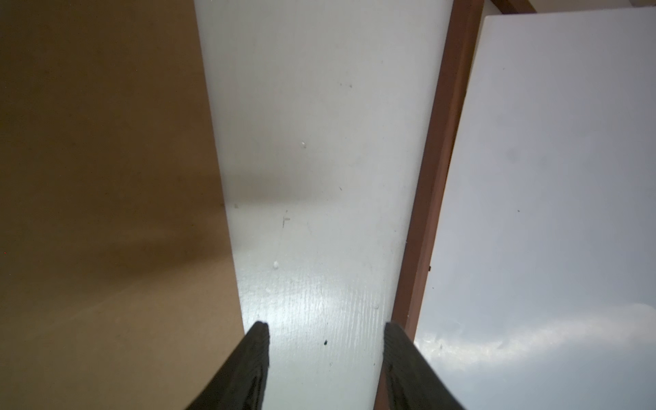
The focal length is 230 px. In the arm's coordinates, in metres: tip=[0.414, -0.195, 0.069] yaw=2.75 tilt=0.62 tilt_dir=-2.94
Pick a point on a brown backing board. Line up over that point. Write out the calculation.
Brown backing board: at (456, 62)
Where the gripper would land: (281, 284)
Offset right in the image ≈ 0.136 m
Offset up in the image ≈ 0.140 m
Image right, in the arm's axes = (cos(yaw), sin(yaw)) = (cos(2.75), sin(2.75)) = (-0.924, 0.382)
Image up, in the arm's axes = (-sin(yaw), cos(yaw)) = (-0.382, -0.924)
Move = offset right × image right + offset up × image up = 0.136 × (-0.924, 0.382) + 0.140 × (-0.382, -0.924) = (-0.179, -0.077) m
Goal = tip + move = (0.414, -0.195) + (-0.179, -0.077) = (0.235, -0.272) m
Distance to move = √((-0.179)² + (-0.077)²) = 0.195 m
Lined up to begin with (within 0.02 m)? 0.195 ≥ 0.02, so no
